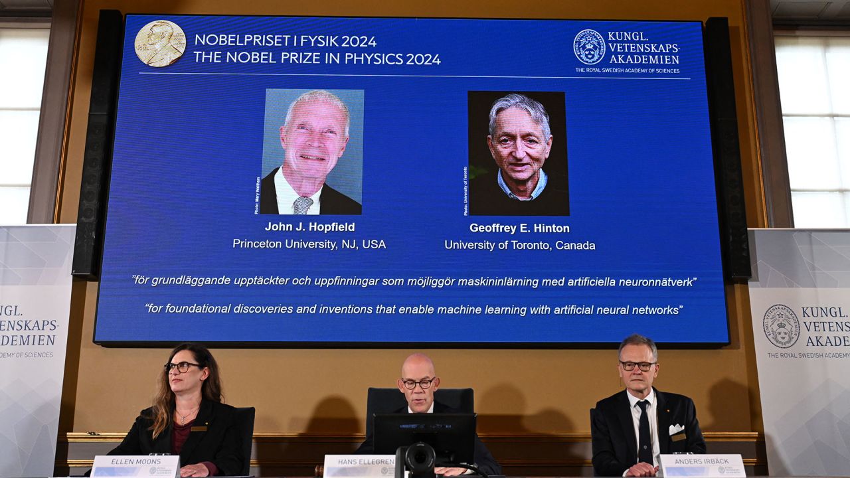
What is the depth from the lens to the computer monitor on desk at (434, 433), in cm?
284.6
